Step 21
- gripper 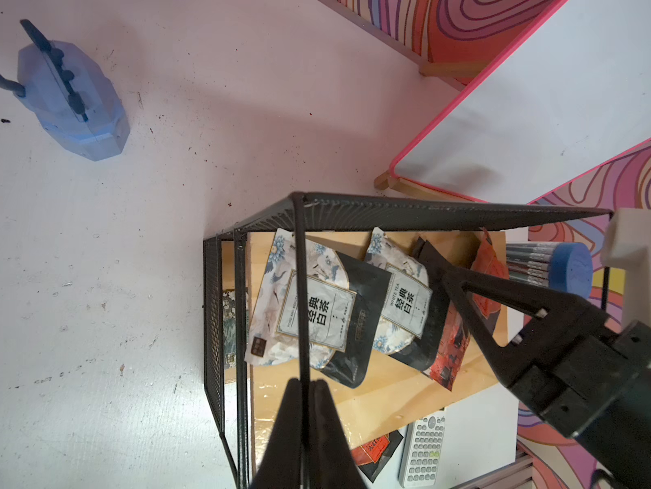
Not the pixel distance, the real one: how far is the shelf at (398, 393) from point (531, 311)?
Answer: 11.3 centimeters
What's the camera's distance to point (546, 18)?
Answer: 23.8 centimeters
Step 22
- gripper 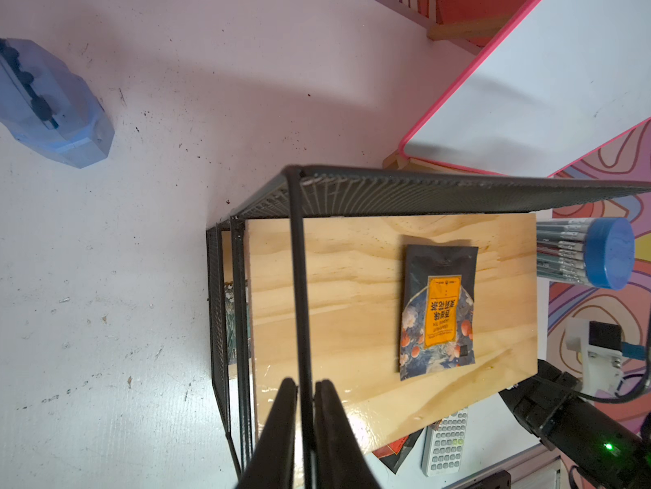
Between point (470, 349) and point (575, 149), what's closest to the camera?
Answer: point (470, 349)
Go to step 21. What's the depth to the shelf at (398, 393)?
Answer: 22.8 centimeters
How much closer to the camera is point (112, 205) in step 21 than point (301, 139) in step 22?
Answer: 8.1 centimeters
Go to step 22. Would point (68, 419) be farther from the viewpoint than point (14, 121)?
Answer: yes
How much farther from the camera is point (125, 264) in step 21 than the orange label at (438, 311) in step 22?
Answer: 4.0 centimeters
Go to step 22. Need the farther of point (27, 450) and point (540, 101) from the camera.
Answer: point (540, 101)
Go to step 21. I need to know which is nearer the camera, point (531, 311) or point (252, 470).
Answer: point (252, 470)
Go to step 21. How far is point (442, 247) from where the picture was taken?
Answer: 26.3 centimeters
